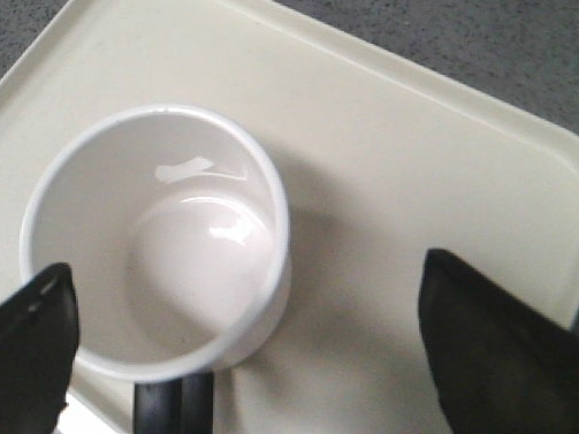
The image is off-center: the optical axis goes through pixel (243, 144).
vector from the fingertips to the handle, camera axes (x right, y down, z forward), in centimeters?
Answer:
(-2.8, 6.3, 9.0)
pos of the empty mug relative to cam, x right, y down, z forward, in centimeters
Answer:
(-4.3, 4.7, 28.1)
